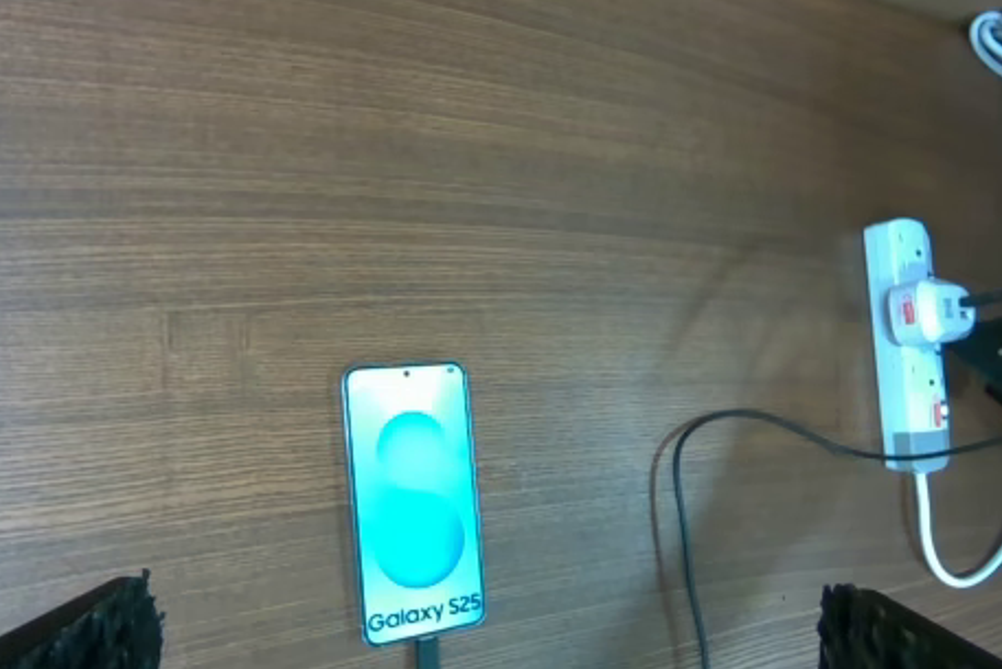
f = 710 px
### If the phone were nudged slightly to the right from the camera's view, would the phone and the white plug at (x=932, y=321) end up closer together or further apart?
closer together

### In a left-right mirrored copy of the photo, which side of the phone is the white plug on, left or right?
left

